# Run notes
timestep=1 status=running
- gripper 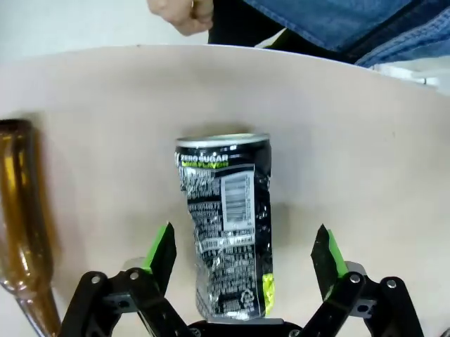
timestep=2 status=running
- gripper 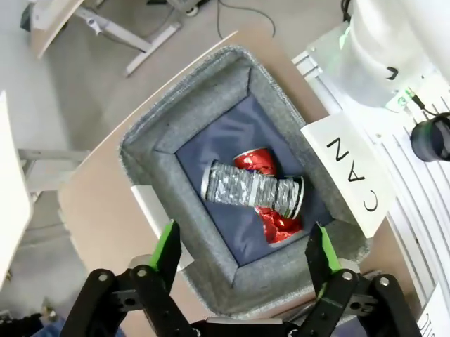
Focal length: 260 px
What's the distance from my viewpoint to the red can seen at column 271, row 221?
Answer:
Its depth is about 30.8 cm.
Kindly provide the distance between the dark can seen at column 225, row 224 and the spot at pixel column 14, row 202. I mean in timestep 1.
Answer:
Straight line: 13.5 cm.
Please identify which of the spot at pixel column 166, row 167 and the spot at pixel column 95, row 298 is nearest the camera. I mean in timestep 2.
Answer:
Should be the spot at pixel column 95, row 298.
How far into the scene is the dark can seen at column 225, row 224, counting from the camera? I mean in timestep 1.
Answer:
Approximately 12.3 cm.
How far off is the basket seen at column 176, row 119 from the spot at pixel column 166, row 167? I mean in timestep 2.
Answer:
8.1 cm
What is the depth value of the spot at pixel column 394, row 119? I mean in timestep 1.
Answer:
16.7 cm.
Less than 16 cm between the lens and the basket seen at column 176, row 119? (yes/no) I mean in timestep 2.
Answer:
No
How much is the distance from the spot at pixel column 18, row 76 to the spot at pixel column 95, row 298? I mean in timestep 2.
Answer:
Just about 245.8 cm.
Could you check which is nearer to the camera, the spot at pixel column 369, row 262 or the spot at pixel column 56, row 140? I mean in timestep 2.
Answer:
The spot at pixel column 369, row 262 is nearer.
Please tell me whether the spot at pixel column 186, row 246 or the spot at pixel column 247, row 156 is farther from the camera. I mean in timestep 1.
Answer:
The spot at pixel column 186, row 246 is further.
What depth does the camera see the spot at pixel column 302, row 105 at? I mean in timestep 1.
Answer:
It's roughly 16.0 cm from the lens.
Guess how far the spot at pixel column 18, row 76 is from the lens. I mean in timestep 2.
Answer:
157.3 cm, roughly.
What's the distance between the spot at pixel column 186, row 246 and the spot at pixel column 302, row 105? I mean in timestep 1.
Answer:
They're about 12.4 cm apart.
